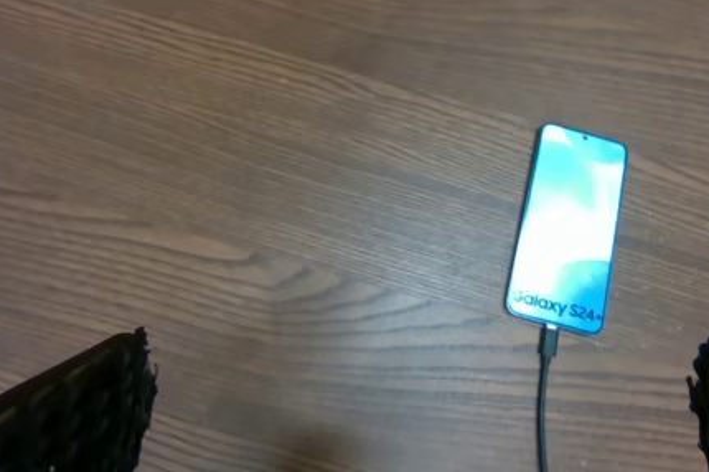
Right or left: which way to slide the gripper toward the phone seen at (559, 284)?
right
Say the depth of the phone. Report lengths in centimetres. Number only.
40.5
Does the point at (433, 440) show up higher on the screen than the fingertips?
no
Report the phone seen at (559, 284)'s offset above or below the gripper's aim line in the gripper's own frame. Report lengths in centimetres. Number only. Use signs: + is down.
18.0
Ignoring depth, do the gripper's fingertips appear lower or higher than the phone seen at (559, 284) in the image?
lower
